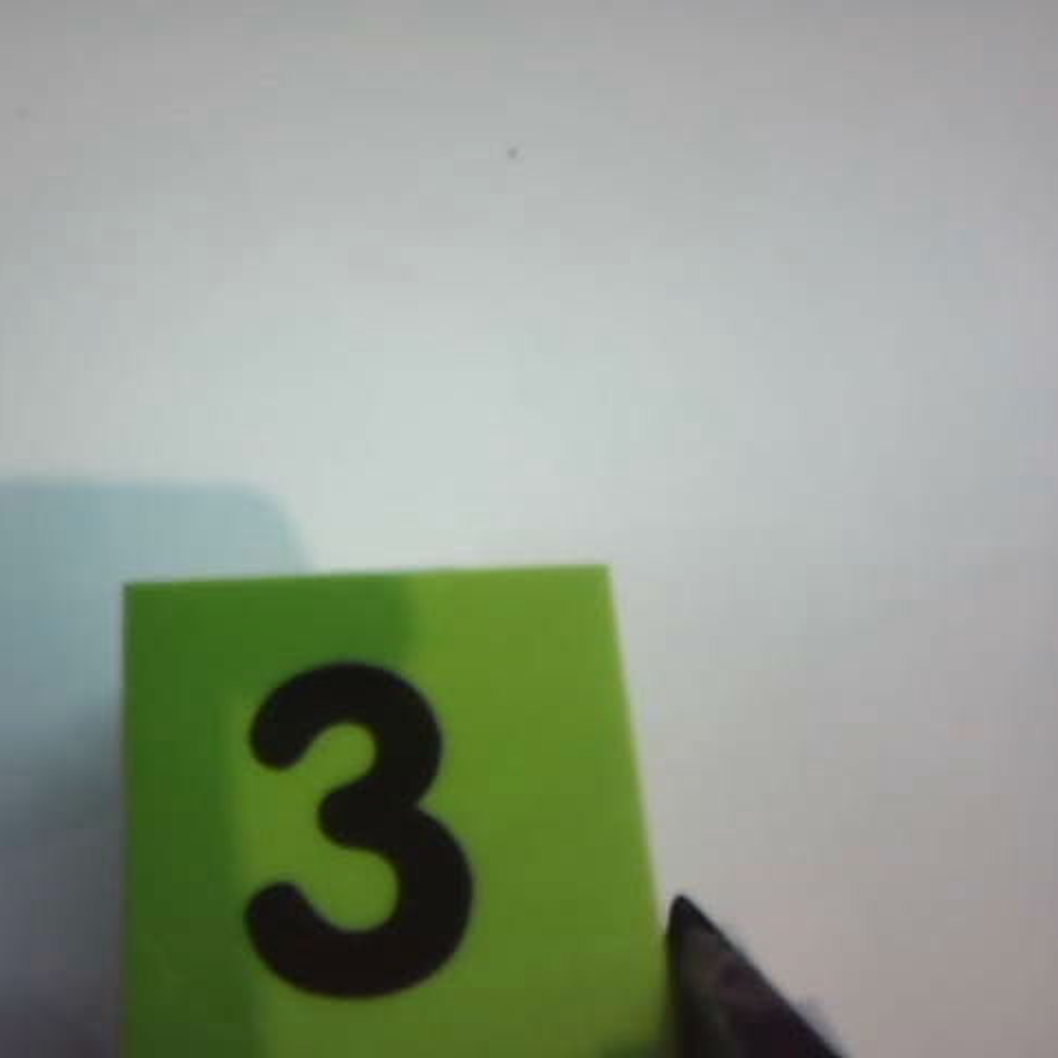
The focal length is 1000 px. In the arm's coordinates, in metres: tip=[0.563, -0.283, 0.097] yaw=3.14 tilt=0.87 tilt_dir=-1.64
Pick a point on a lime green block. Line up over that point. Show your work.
Lime green block: at (424, 717)
Going straight down, the gripper lands at: (304, 932)
Error right in the picture ≈ 0.010 m
Error up in the picture ≈ 0.019 m
Picture right, in the arm's axes = (cos(yaw), sin(yaw)) = (cos(3.14), sin(3.14)) = (-1.000, 0.002)
Picture up, in the arm's axes = (-sin(yaw), cos(yaw)) = (-0.002, -1.000)
Move = error right * picture right + error up * picture up = 0.010 * (-1.000, 0.002) + 0.019 * (-0.002, -1.000) = (-0.010, -0.019) m
New position = tip + move = (0.563, -0.283) + (-0.010, -0.019) = (0.553, -0.302) m
Length of the move = sqrt((-0.010)^2 + (-0.019)^2) = 0.021 m
Lined up before moving (within 0.02 m)? 0.021 >= 0.02, so no
